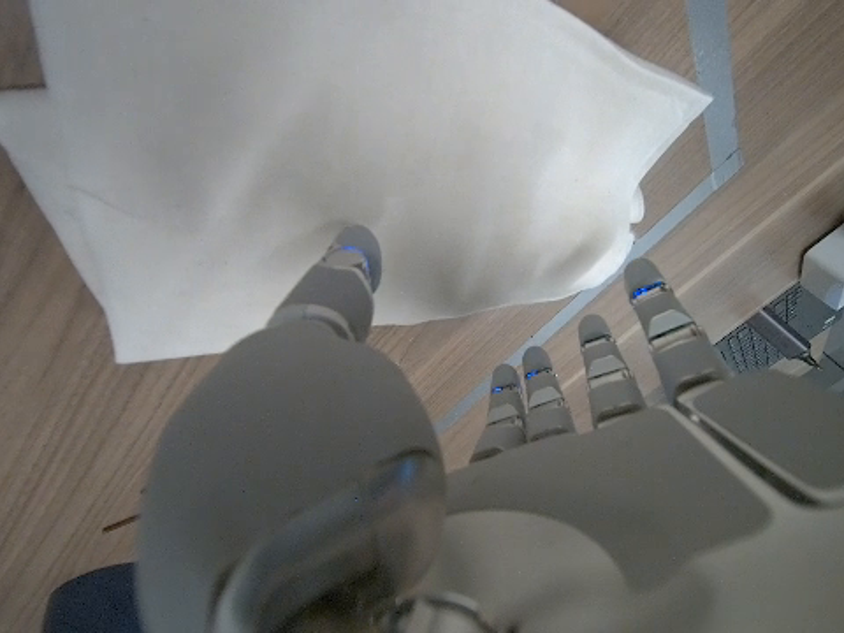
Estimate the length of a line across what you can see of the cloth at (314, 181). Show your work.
Actual size ≈ 25.0 cm
Endpoints: (25, 181), (639, 181)
Apparent size = 639 - 25 = 614 px
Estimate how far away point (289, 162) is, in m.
0.147
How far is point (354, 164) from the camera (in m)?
0.155
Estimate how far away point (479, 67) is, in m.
0.149
